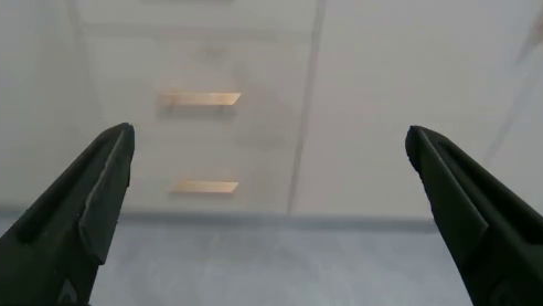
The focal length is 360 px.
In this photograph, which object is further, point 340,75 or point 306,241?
point 306,241

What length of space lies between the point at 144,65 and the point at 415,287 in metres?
0.774

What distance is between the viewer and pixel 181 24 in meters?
0.598

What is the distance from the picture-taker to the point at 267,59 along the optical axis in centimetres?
65.1

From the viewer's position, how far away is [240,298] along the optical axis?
0.816 metres

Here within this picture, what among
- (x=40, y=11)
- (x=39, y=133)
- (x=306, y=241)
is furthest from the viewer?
(x=306, y=241)

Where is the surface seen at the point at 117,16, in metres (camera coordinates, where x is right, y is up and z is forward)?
(-0.258, 0.229, 0.580)

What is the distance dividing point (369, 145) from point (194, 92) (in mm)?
394

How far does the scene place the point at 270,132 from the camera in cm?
76.2

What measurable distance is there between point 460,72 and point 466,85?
0.038m

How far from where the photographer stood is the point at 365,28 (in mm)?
627

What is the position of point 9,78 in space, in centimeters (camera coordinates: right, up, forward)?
(-49.9, 14.1, 64.6)

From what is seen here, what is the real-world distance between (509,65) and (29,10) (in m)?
0.859

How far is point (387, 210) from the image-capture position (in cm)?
97.3

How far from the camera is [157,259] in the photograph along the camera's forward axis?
0.870m

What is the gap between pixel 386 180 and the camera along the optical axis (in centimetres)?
89.2

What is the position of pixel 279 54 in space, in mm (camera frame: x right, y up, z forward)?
(13, 177, 648)

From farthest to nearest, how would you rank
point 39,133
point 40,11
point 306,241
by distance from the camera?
point 306,241 > point 39,133 > point 40,11

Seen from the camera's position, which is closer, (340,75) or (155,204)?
(340,75)

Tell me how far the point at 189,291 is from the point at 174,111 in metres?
0.412

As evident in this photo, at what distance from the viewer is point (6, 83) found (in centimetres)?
65.2

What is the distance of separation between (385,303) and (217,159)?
0.498 meters

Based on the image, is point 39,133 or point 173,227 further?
point 173,227
